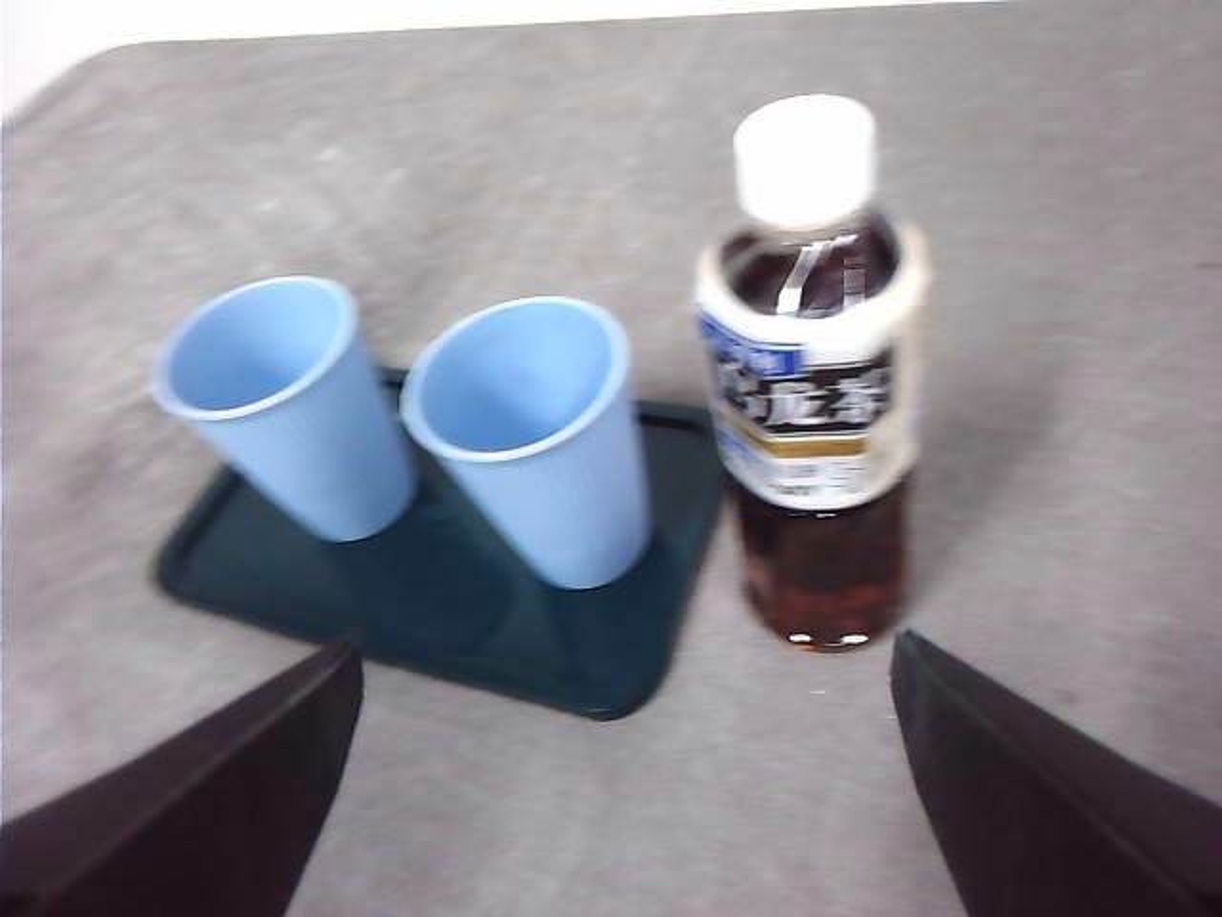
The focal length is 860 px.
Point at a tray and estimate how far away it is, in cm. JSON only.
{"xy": [430, 593], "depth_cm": 39.1}
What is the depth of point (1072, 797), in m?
0.080
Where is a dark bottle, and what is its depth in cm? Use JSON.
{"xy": [812, 295], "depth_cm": 21.4}
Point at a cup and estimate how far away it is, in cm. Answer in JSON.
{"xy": [264, 371], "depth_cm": 39.8}
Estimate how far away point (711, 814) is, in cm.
31.2
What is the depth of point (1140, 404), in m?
0.388
